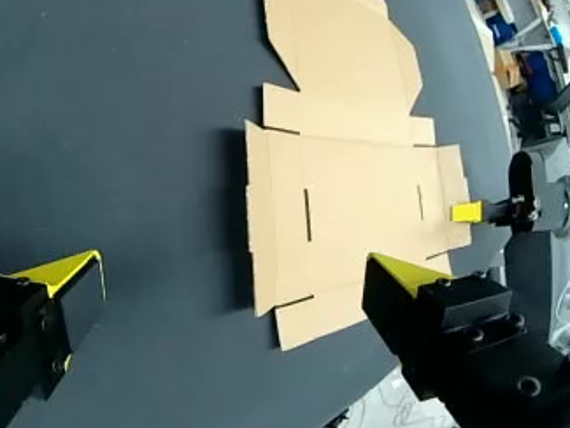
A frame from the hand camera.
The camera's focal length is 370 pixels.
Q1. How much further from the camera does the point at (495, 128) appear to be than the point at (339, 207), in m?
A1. around 0.351 m

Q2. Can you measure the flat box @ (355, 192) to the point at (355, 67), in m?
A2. around 0.135 m

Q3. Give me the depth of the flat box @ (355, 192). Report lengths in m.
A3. around 0.351 m

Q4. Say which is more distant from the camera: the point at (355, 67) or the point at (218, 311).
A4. the point at (355, 67)

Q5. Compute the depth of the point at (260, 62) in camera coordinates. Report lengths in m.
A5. around 0.288 m

